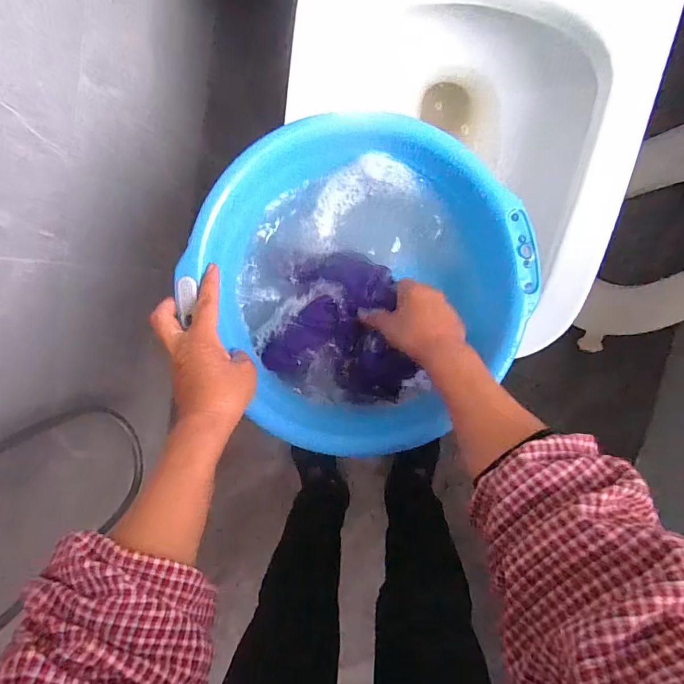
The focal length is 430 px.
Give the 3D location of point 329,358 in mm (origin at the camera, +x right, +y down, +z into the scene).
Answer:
(-14, 18, 484)

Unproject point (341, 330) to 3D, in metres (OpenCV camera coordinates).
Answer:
(0.000, -0.013, 0.482)

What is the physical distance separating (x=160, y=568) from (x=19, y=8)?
0.534m

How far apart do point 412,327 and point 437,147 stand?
0.572 ft

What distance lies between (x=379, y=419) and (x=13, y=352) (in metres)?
0.437

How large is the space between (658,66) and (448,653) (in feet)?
2.252

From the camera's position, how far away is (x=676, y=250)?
2.654ft

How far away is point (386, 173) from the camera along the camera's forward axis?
451 mm

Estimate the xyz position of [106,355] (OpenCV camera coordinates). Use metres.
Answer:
(-0.387, 0.023, 0.701)

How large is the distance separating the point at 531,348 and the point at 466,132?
328 millimetres

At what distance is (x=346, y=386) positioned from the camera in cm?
48.6

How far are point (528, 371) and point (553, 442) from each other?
2.700 feet

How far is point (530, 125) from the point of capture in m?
0.570

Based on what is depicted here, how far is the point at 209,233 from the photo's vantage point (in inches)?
16.09

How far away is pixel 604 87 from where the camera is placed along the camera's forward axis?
472 millimetres

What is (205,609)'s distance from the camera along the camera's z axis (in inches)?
11.08

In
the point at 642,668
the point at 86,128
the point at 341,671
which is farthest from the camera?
the point at 341,671

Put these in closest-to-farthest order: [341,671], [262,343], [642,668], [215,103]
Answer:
[642,668], [262,343], [341,671], [215,103]

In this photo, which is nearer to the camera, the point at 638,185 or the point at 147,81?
the point at 147,81

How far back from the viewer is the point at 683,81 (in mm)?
800

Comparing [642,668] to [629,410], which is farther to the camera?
[629,410]

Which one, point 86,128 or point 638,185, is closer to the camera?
point 86,128

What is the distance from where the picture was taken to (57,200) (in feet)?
1.738
